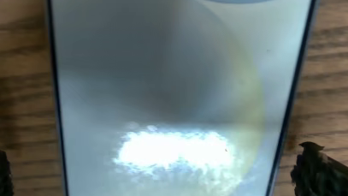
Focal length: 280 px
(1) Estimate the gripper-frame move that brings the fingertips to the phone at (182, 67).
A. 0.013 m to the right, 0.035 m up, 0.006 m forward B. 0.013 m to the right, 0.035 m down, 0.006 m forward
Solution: A.
